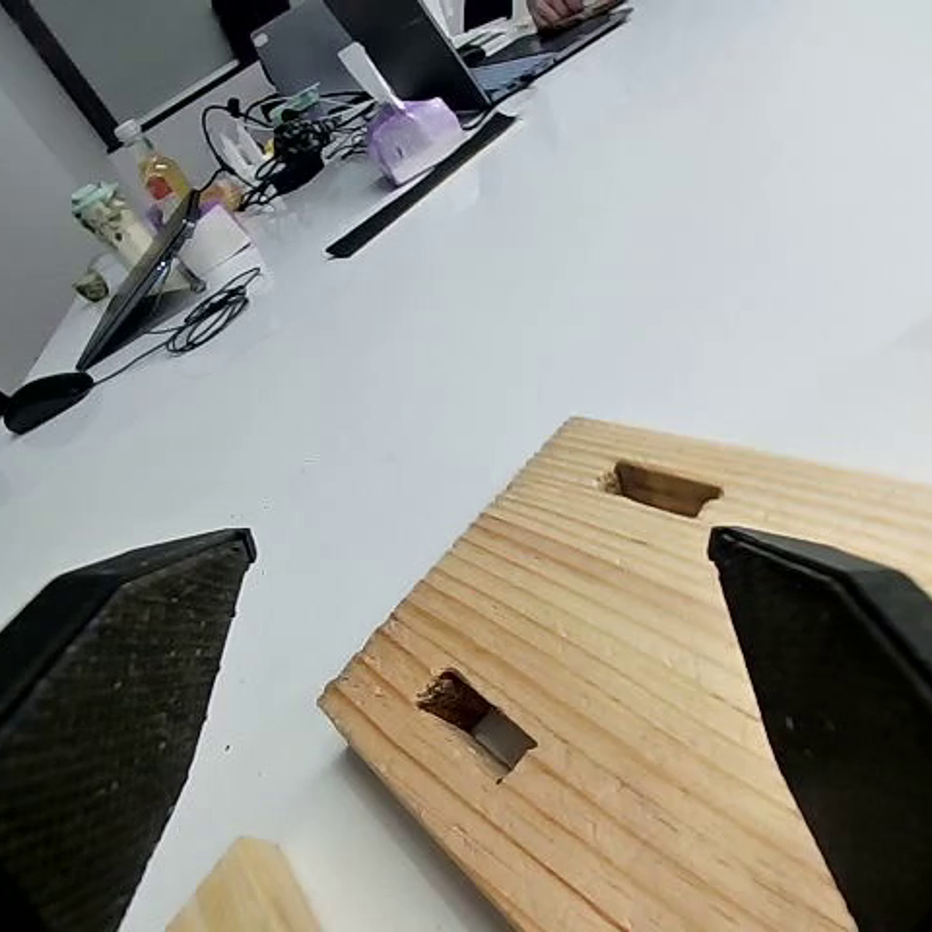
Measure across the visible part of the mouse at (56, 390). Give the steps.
Actual size ~ 10.8 cm
Opposite edges: (5, 419), (87, 374)
Size in the image = sqrt((87 - 5)**2 + (419 - 374)**2) = 94 px
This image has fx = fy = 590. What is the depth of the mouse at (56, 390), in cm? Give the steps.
Depth = focal length * actual size / size in the image = 590 * 10.8 / 94 = 67.8 cm
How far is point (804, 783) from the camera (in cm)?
7.2
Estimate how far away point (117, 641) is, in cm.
6.4
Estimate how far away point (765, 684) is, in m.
0.082
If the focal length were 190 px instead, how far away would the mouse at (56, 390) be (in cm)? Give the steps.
Depth = focal length * actual size / size in the image = 190 * 10.8 / 94 = 21.8 cm
